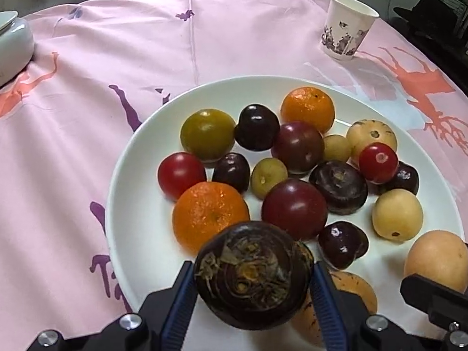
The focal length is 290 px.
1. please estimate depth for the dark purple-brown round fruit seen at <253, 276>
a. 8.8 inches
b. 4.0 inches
b. 4.0 inches
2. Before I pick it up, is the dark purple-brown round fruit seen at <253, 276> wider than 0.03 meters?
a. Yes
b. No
a. Yes
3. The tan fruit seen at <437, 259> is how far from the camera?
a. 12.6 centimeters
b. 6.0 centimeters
a. 12.6 centimeters
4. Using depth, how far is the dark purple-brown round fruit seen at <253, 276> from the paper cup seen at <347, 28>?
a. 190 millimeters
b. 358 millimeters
b. 358 millimeters
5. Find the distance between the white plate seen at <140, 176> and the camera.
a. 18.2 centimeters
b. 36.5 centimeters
a. 18.2 centimeters
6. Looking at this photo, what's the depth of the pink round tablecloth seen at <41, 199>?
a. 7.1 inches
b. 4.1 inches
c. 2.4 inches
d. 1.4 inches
a. 7.1 inches
